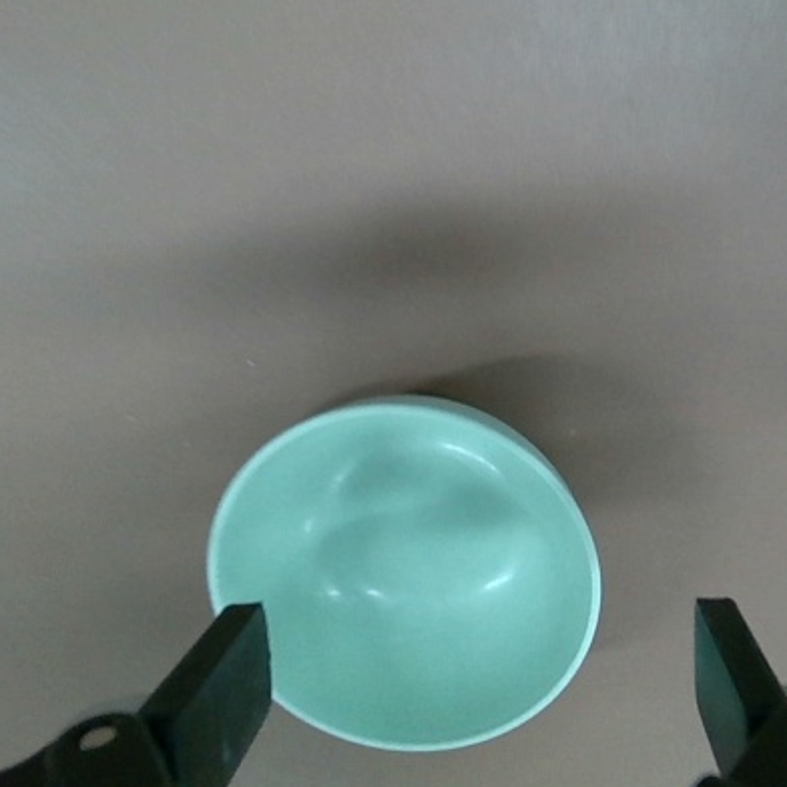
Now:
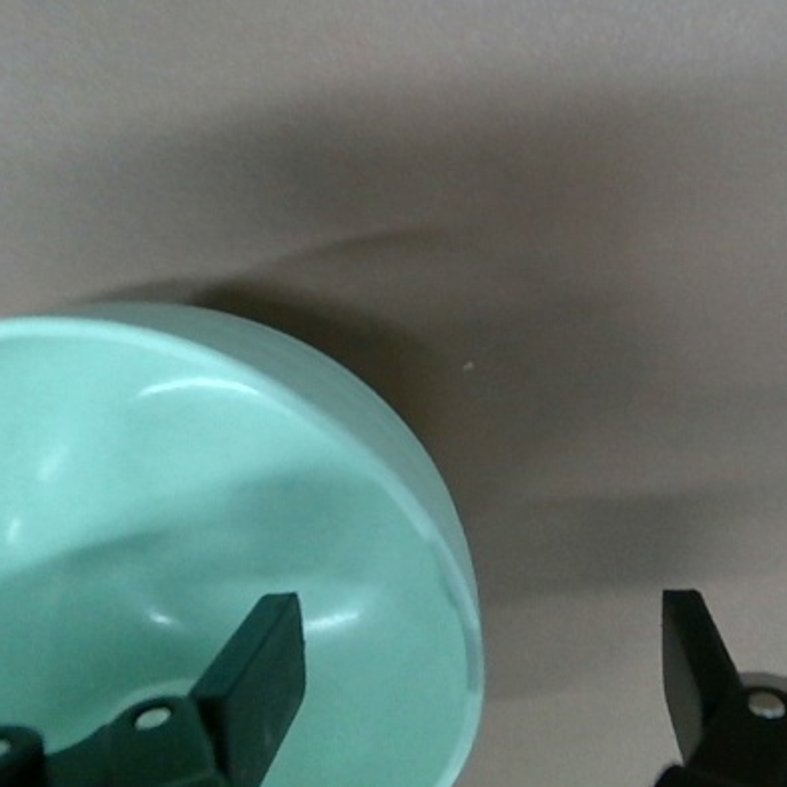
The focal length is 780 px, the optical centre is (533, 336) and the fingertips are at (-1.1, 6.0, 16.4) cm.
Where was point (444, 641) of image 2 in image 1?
[575, 586]
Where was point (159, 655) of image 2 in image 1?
[372, 614]
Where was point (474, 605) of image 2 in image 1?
[598, 563]
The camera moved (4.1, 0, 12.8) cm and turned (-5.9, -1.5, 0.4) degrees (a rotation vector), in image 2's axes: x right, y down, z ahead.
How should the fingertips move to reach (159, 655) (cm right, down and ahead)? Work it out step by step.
In image 1: (372, 614)
Lens distortion: small
Corrected for the turn = (372, 614) rotated by (5.9, 1.5, -0.4) degrees = (399, 526)
Shift in x = 399 - 159 = 240 px
Pixels from centre = 399 - 533 = -134 px
Depth = (focal length * move right - pixels from centre * move ahead) / shift = (780 * 4.1 - (-134) * 12.8) / 240 = (3198 - (-1715.2)) / 240 = 4913.2 / 240 = 20.5 cm
Right of the camera = (x - centre x) * depth / focal length = (159 - 533) * 20.5 / 780 = -9.8 cm
Down from the camera = (y - centre y) * depth / focal length = (655 - 336) * 20.5 / 780 = 8.4 cm
Offset = (right, down, depth) - fingertips = (-9.8, 8.4, 20.5) - (-1.1, 6.0, 16.4) = (-8.7, 2.4, 4.1) cm
Between the fingers? no
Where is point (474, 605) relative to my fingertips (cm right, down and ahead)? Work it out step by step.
In image 1: (598, 563)
Lens distortion: small
Corrected for the turn = (598, 563) rotated by (5.9, 1.5, -0.4) degrees = (618, 478)
Shift in x = 618 - 474 = 144 px
Pixels from centre = 618 - 533 = 85 px
Depth = (focal length * move right - pixels from centre * move ahead) / shift = (780 * 4.1 - 85 * 12.8) / 144 = (3198 - 1088) / 144 = 2110 / 144 = 14.7 cm
Right of the camera = (x - centre x) * depth / focal length = (474 - 533) * 14.7 / 780 = -1.1 cm
Down from the camera = (y - centre y) * depth / focal length = (605 - 336) * 14.7 / 780 = 5.1 cm
Offset = (right, down, depth) - fingertips = (-1.1, 5.1, 14.7) - (-1.1, 6.0, 16.4) = (0.0, -0.9, -1.7) cm
Between the fingers? maybe
